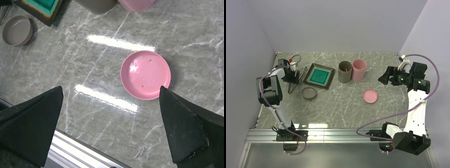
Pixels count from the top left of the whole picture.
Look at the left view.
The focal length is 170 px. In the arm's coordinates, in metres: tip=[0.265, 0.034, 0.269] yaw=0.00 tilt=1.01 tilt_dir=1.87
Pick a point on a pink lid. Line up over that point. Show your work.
Pink lid: at (145, 75)
Spot straight below the gripper: (163, 85)
Gap right in the image ≈ -0.038 m
Gap up in the image ≈ 0.022 m
Image right, in the arm's axes = (cos(yaw), sin(yaw)) = (cos(0.00), sin(0.00)) = (1.000, 0.000)
Image up, in the arm's axes = (-sin(yaw), cos(yaw)) = (0.000, 1.000)
Move = gap right × image right + gap up × image up = -0.038 × (1.000, 0.000) + 0.022 × (0.000, 1.000) = (-0.038, 0.022) m
Target = tip + move = (0.265, 0.034) + (-0.038, 0.022) = (0.227, 0.056) m
Length of the move = √((-0.038)² + 0.022²) = 0.044 m
Lined up to begin with (within 0.02 m)? 0.044 ≥ 0.02, so no
